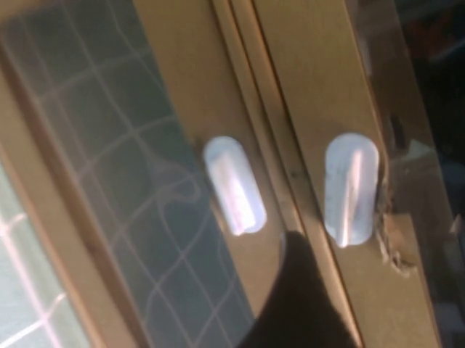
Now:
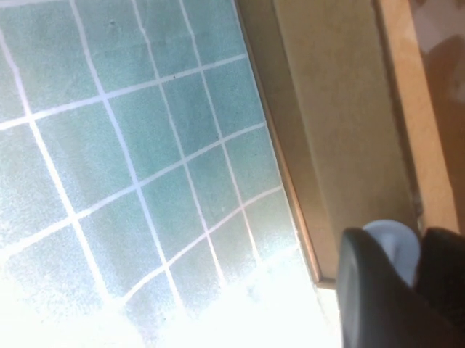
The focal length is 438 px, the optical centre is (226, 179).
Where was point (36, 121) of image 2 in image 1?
out of view
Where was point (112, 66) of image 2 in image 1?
out of view
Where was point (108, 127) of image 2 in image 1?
out of view
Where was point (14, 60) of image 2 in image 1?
out of view
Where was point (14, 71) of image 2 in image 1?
out of view
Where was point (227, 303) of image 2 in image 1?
out of view
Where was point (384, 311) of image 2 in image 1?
on the gripper
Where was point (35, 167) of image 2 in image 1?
out of view
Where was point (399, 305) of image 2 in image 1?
on the gripper
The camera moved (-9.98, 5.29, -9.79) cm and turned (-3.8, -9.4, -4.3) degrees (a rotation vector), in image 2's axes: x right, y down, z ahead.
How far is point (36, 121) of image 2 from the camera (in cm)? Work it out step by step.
Same point in image 1: out of view, so can't triangulate
Estimated depth ≈ 19.9 cm
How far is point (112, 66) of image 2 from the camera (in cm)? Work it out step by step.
Same point in image 1: out of view, so can't triangulate
Estimated depth ≈ 23.3 cm
